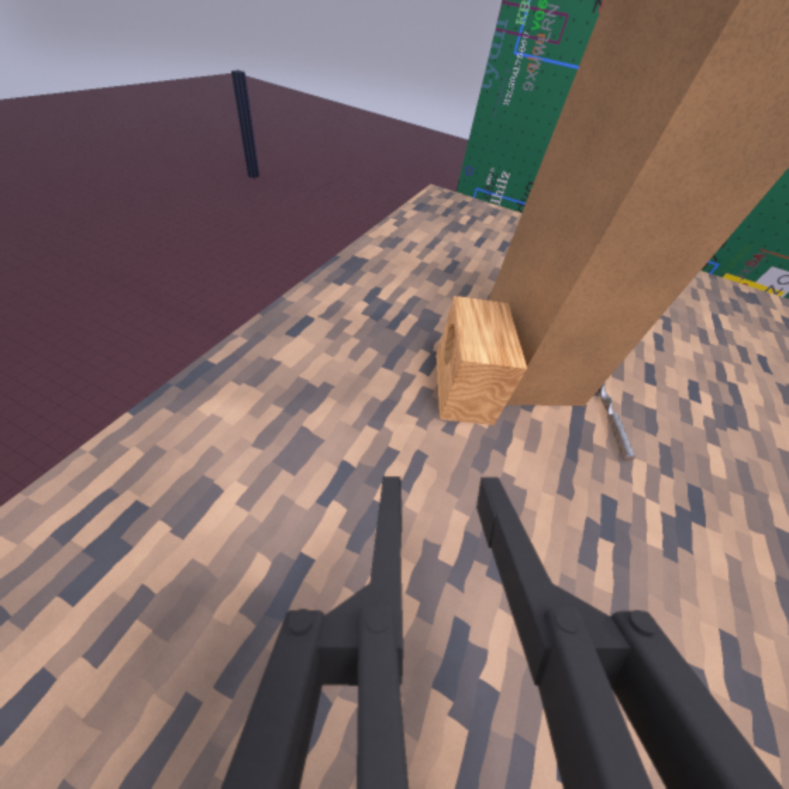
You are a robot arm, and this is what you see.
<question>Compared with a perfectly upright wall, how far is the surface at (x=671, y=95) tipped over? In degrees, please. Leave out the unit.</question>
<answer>0</answer>
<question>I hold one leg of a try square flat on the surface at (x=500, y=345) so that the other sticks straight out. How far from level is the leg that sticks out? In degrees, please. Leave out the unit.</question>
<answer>90</answer>
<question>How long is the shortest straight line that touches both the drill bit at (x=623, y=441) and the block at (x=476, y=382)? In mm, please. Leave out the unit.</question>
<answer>86</answer>
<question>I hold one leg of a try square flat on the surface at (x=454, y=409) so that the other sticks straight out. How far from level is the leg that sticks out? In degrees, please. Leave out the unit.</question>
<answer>0</answer>
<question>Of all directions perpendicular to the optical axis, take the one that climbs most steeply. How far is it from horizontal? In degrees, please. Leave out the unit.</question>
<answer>41</answer>
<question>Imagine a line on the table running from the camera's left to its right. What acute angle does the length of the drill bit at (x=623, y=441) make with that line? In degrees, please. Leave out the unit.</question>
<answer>85</answer>
